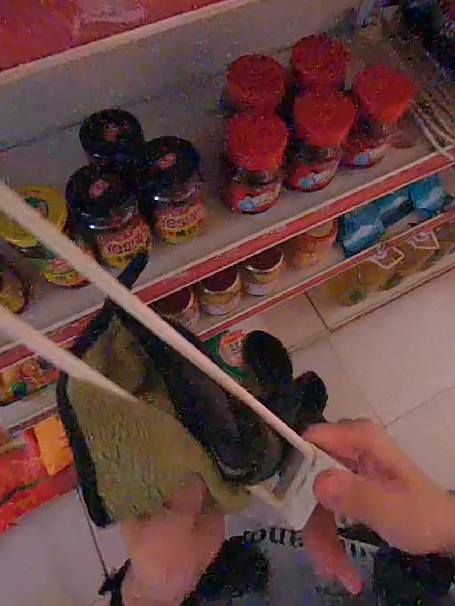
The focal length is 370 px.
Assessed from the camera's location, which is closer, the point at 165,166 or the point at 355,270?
the point at 165,166

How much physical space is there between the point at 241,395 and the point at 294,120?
40.4 centimetres

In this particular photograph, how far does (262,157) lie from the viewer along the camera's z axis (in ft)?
1.546

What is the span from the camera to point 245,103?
17.52 inches

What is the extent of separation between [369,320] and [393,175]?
94.3cm

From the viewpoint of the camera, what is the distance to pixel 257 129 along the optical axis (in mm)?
459

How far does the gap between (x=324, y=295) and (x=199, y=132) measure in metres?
1.045

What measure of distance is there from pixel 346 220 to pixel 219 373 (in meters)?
0.762

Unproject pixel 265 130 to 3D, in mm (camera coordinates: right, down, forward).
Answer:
(48, -217, 460)

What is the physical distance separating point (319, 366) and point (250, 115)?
1.140 metres

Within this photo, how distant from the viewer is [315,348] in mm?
1428

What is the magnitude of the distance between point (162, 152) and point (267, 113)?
14.2 cm

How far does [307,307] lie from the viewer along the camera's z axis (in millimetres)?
1413

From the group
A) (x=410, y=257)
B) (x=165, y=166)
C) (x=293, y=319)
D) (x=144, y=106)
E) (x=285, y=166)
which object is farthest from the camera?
(x=293, y=319)

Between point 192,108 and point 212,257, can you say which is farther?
point 212,257

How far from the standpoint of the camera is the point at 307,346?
1.434 m

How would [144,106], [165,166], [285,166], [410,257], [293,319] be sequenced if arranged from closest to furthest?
1. [144,106]
2. [165,166]
3. [285,166]
4. [410,257]
5. [293,319]

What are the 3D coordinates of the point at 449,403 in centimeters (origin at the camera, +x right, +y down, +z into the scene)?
(88.5, 40.1, 145.8)

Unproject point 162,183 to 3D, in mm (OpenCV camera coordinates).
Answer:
(-78, -143, 437)

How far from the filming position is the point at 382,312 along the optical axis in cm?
140.3

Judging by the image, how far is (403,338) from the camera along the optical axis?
57.53 inches

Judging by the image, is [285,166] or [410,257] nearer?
[285,166]

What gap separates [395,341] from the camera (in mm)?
1463
